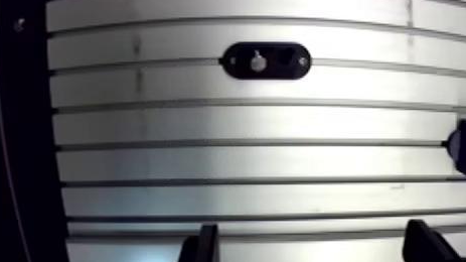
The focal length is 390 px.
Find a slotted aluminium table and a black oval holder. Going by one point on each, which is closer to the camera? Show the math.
Slotted aluminium table: pixel (254, 195), depth ≈ 49.8 cm
Black oval holder: pixel (279, 71), depth ≈ 43.9 cm
Comparison: 43.9 < 49.8
Closer: black oval holder
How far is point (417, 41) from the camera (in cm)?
44.3
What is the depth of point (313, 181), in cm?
49.9
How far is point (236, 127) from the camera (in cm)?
47.1
